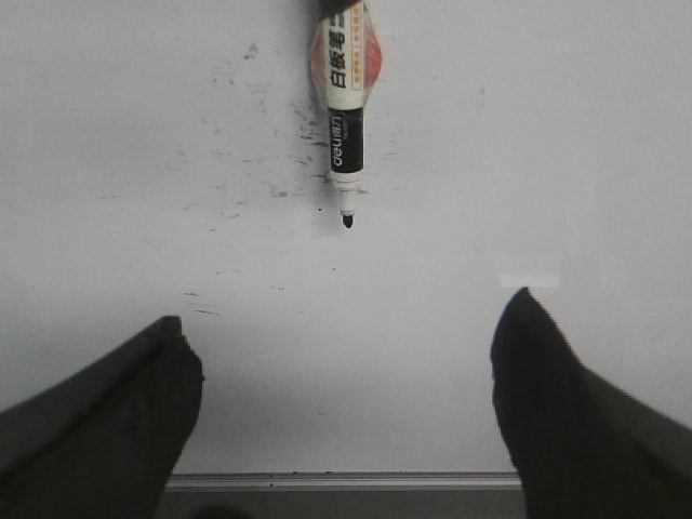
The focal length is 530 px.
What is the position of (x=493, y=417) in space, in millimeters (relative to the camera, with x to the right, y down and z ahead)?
(93, 116, 338)

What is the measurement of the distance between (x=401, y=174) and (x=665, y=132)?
12.0cm

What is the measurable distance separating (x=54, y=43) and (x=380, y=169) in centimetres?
15.0

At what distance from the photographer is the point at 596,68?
0.229 meters

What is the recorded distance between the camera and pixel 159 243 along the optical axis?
0.275m

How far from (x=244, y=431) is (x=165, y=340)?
0.274 m

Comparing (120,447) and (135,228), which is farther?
(135,228)

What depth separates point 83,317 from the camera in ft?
0.984

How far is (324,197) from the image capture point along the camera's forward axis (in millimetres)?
261

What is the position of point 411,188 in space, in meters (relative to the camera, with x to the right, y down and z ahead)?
(0.031, -0.023, 0.258)

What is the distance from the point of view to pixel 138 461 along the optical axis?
8.5 centimetres

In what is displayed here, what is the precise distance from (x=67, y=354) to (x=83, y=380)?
10.49 inches

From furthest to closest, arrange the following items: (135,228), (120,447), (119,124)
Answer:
(135,228) > (119,124) > (120,447)

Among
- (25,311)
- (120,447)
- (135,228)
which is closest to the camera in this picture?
(120,447)

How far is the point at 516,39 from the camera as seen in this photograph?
223 millimetres

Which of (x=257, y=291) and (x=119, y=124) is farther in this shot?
(x=257, y=291)

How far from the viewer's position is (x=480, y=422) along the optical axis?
341 millimetres

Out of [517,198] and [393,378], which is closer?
[517,198]

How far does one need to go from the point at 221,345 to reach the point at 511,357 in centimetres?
23.5

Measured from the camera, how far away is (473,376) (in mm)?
320

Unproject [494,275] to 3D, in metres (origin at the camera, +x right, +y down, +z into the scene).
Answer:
(0.079, 0.021, 0.283)

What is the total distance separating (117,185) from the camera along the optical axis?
25.8cm

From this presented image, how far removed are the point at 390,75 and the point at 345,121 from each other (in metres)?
0.035
